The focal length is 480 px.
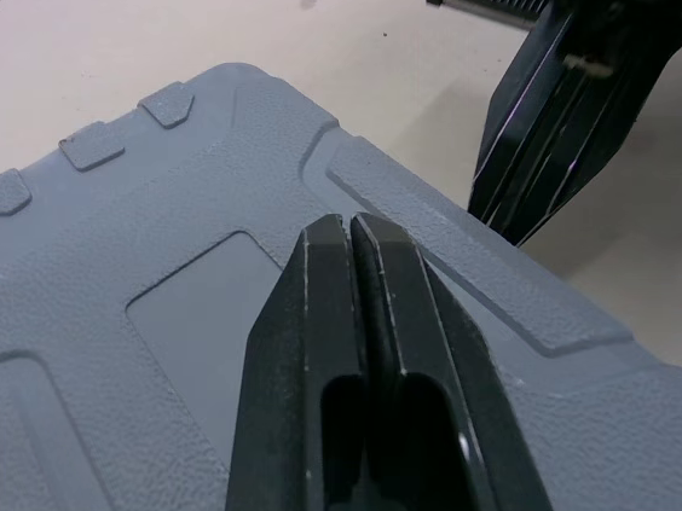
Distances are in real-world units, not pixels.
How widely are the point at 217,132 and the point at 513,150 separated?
7.7 centimetres

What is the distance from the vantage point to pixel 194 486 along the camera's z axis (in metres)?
0.077

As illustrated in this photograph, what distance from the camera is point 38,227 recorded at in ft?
0.367

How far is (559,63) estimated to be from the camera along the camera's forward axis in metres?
0.122

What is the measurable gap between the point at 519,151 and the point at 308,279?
76 mm

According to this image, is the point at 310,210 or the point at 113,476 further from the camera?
the point at 310,210

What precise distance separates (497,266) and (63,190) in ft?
0.351

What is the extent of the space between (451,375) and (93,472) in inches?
2.58

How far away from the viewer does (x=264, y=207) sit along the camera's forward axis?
0.115 metres

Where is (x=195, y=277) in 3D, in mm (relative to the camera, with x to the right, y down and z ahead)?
(-32, 5, 104)

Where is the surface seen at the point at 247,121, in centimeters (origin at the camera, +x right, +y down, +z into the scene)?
(-2.5, -3.6, 12.8)

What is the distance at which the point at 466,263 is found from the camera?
0.340 ft

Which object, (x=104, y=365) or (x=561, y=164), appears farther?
(x=561, y=164)

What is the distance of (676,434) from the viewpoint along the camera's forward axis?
0.266 feet

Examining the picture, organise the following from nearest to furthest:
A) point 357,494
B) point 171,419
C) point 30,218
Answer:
1. point 357,494
2. point 171,419
3. point 30,218

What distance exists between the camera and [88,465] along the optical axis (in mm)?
83

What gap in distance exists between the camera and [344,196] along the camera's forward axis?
0.114 metres

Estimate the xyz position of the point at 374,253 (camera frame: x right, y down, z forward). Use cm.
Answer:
(0.5, 0.0, 7.4)

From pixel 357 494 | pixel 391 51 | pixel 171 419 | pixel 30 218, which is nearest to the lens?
pixel 357 494

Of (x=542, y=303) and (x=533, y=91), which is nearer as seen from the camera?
(x=542, y=303)

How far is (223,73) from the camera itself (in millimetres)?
138

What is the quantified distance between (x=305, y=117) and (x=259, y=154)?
0.67 inches

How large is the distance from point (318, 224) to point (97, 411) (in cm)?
5.5
